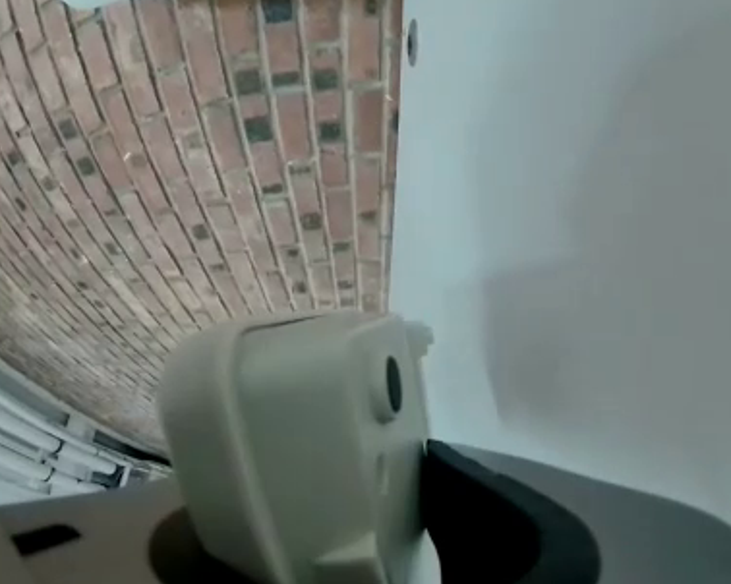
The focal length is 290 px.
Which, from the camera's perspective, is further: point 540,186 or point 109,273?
point 109,273

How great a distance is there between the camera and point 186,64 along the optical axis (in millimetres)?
337

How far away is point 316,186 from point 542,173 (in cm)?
44.4

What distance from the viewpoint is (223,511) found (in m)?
0.047

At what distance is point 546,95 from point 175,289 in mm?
790

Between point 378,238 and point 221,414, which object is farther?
point 378,238

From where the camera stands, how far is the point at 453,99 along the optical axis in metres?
0.231

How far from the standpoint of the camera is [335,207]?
1.832ft

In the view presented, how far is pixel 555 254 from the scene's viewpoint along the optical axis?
137mm

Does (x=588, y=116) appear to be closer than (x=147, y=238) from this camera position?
Yes

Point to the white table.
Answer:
(685,200)

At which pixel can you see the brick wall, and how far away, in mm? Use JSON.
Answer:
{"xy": [122, 200], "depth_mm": 473}

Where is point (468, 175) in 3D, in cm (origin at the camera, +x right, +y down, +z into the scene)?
(8.6, -9.9, 23.0)

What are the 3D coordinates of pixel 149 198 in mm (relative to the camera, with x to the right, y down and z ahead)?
(-416, -184, 483)

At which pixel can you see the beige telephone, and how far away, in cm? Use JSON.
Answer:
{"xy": [289, 436], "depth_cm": 5.1}

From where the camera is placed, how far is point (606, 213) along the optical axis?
100 millimetres

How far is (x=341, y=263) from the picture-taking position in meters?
0.665

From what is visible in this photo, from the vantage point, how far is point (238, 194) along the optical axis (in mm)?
511

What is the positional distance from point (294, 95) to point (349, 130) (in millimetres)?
102

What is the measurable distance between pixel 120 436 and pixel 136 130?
2.152 m
